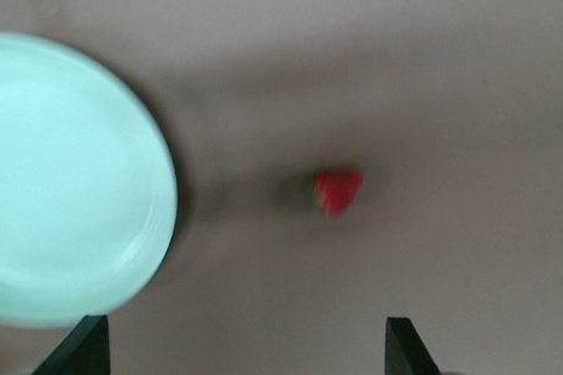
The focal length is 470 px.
If you pull the pale mint-green plate at 34,187 toward the centre of the photo, on which side of it are you, right or left?
=> Right
Of the two upright gridlines in a rule-of-thirds overlay, which one, left or right, is closer to the pale mint-green plate at 34,187?
=> Left
